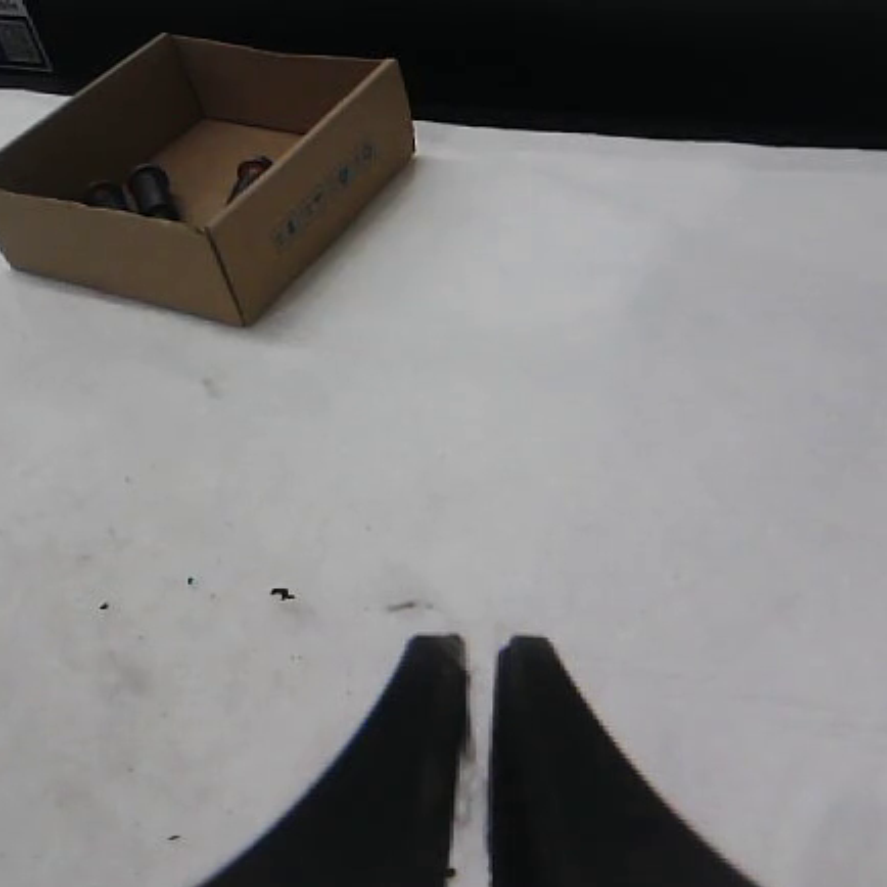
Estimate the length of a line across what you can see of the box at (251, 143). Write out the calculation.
True size ≈ 19.8 cm
Opposite edges: (66, 278), (367, 60)
Size in the image = √((367 − 66)² + (278 − 60)²) = 372 px
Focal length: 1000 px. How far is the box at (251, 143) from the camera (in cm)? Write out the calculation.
Depth = focal length × true size ÷ size in the image = 1000 × 19.8 ÷ 372 = 53.2 cm
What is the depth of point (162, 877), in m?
0.281
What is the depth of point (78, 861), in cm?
28.8
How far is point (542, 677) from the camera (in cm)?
11.3
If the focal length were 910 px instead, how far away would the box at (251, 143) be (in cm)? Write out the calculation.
Depth = focal length × true size ÷ size in the image = 910 × 19.8 ÷ 372 = 48.4 cm
